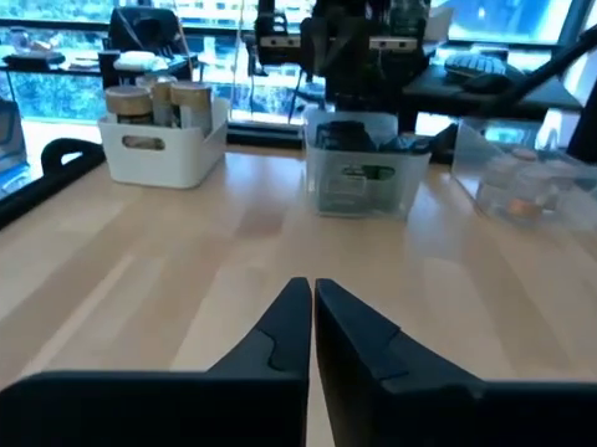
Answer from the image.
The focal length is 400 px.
As for point (270, 268) and point (86, 62), the farther away is point (86, 62).
As for point (596, 81) and point (316, 271), the farther away is point (596, 81).
As for point (321, 134) and point (66, 251), the farther away is point (321, 134).
The Euclidean distance from point (86, 62) to point (316, 271) measures 197.8 cm.
Point (249, 230) appears at a camera distance of 43.5 cm.
The straight-line distance between point (270, 268) and point (249, 230) is 7.5 cm.
